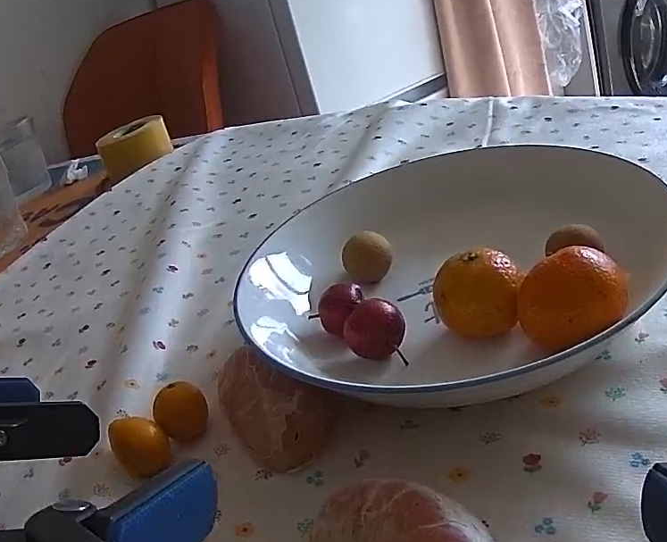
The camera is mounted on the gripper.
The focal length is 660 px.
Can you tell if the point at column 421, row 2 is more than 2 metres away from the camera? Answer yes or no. No.
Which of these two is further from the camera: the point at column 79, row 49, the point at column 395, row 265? point at column 79, row 49
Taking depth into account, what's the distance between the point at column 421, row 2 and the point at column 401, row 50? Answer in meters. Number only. 0.1
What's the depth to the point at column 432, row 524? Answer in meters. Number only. 0.2
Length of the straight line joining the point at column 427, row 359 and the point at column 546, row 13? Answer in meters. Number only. 1.4
